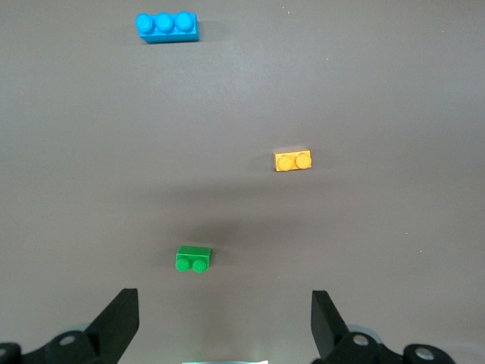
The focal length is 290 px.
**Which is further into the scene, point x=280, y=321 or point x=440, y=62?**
point x=280, y=321

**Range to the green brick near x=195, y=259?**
22.3 inches

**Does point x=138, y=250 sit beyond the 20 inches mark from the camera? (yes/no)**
yes

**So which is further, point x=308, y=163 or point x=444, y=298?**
point x=444, y=298

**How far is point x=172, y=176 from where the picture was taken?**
22.3 inches

